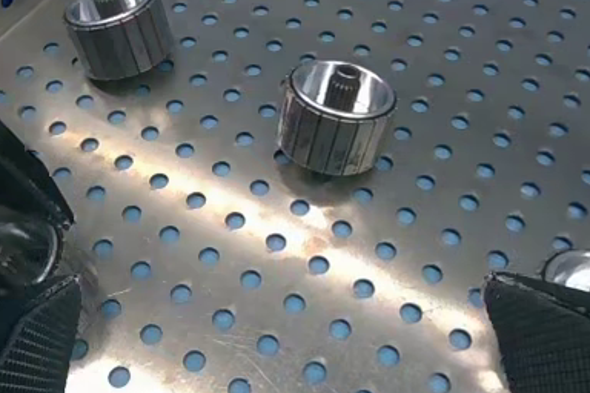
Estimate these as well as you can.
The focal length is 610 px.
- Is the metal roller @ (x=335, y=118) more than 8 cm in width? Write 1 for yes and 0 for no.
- 0
